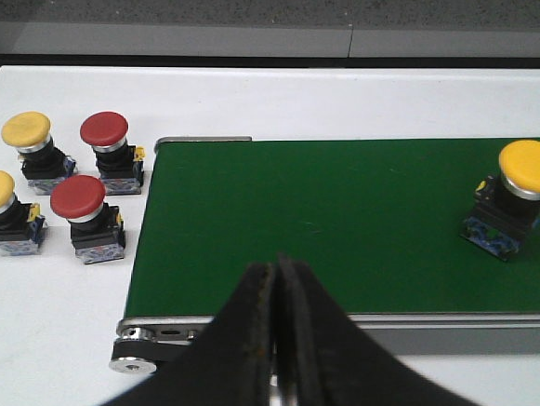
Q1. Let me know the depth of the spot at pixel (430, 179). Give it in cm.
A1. 34.7 centimeters

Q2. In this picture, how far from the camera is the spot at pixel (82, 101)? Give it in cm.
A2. 49.9 centimeters

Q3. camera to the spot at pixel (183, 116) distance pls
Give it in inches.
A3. 19.1 inches

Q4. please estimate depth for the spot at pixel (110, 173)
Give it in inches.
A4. 15.7 inches

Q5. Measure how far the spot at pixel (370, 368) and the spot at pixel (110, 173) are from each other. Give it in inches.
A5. 14.5 inches

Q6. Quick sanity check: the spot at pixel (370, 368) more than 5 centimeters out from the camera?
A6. yes

